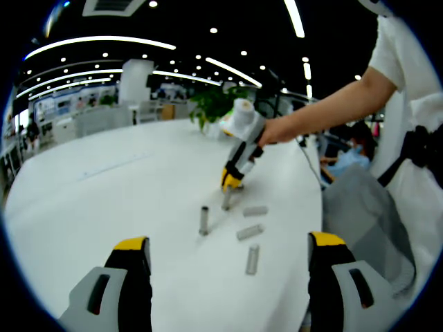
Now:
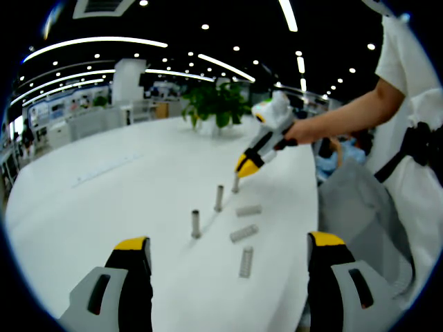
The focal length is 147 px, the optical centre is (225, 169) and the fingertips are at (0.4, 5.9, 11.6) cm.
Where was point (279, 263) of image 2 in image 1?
[283, 261]
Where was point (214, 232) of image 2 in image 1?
[222, 230]
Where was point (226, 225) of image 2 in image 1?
[233, 224]
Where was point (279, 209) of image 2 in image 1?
[285, 211]
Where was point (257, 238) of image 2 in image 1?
[263, 237]
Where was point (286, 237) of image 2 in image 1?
[290, 237]
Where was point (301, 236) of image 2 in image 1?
[304, 236]
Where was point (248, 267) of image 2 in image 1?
[253, 264]
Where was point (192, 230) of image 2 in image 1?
[200, 227]
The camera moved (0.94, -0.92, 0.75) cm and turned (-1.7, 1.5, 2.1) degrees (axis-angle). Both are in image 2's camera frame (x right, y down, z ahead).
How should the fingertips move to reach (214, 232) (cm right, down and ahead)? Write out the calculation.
Same point in image 1: (222, 230)
Lens distortion: small
Without the rotation = (222, 230) rotated by (1.7, -1.5, -2.1) degrees = (220, 225)
Shift in y = 225 - 232 = -7 px, too small to triangulate
Depth ~ 24.0 cm
Right of the camera ~ -1.9 cm
Down from the camera ~ 11.1 cm
From the fingertips = (right, down, depth) - fingertips = (-1.9, 11.1, 24.0) - (0.4, 5.9, 11.6) = (-2.3, 5.2, 12.4) cm
Would the fingertips close on that exact spot? no
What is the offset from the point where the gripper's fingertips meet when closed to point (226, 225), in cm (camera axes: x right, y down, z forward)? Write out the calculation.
Same point in image 1: (233, 224)
Lens distortion: small
Without the rotation = (233, 224) rotated by (1.7, -1.5, -2.1) degrees = (231, 219)
Shift in y = 219 - 225 = -6 px, too small to triangulate
Depth ~ 25.7 cm
Right of the camera ~ 0.1 cm
Down from the camera ~ 10.4 cm
From the fingertips = (right, down, depth) - fingertips = (0.1, 10.4, 25.7) - (0.4, 5.9, 11.6) = (-0.3, 4.5, 14.1) cm
Would the fingertips close on that exact spot? no
